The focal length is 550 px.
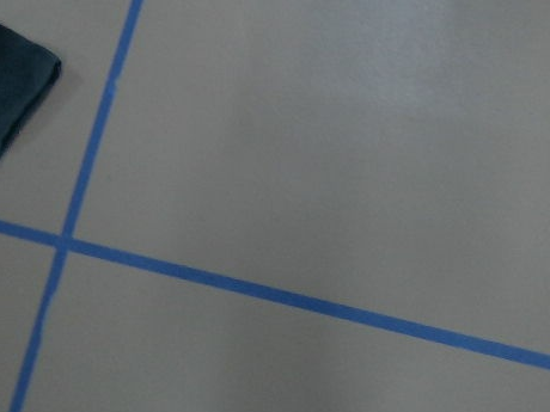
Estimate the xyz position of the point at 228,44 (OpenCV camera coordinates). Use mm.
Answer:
(-37, -129, 436)

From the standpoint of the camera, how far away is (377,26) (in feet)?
1.389

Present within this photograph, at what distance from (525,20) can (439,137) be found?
0.113m

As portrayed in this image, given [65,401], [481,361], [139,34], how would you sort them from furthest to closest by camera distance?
[139,34] → [65,401] → [481,361]

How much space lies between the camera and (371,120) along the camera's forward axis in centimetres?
41.5

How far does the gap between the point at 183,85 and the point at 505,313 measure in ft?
0.961

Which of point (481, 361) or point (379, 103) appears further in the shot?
point (379, 103)

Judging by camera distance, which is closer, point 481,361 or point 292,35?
point 481,361

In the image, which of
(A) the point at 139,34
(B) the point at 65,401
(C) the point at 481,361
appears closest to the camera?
(C) the point at 481,361

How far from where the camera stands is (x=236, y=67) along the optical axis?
0.433 m

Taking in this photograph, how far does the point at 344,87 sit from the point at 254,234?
13.2cm

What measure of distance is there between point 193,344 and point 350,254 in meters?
0.132

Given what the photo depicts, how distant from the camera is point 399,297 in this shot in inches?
15.58

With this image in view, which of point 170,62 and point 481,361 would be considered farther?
point 170,62

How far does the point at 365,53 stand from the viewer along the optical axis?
1.384ft

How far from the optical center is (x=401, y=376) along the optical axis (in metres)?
0.389

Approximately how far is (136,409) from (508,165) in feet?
1.057

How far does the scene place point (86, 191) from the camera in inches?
17.09

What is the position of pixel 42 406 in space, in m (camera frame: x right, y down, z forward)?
(-0.171, 0.147, 0.416)

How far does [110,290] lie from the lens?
1.383 ft

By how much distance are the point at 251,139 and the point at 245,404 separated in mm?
193

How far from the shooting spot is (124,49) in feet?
1.460

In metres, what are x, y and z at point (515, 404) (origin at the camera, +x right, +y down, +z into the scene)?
(0.163, 0.134, 0.378)
